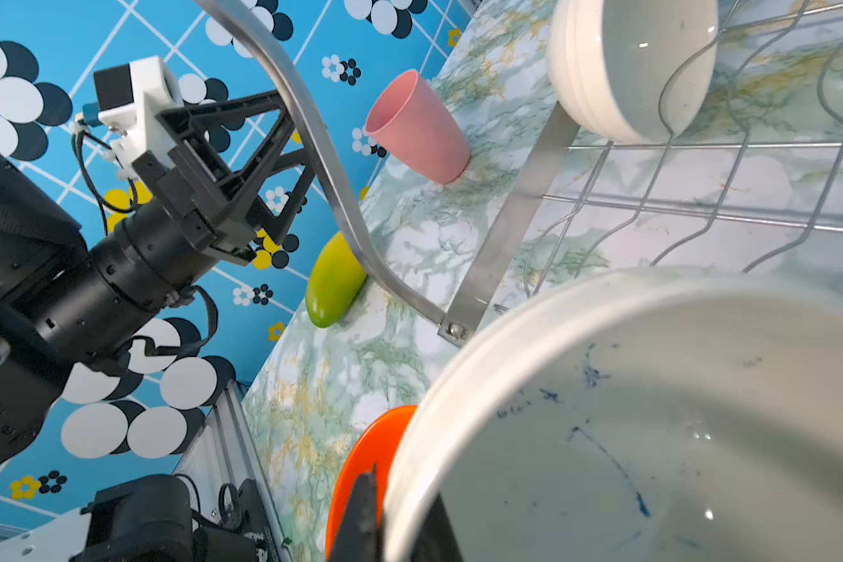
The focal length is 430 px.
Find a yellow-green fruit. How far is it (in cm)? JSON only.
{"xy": [338, 275], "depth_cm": 49.5}
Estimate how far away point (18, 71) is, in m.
0.51
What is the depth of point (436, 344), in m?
0.38
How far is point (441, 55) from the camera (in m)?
0.74
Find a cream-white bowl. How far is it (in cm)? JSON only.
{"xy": [636, 15], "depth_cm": 26.0}
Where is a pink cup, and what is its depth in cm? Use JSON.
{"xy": [410, 121], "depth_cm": 43.2}
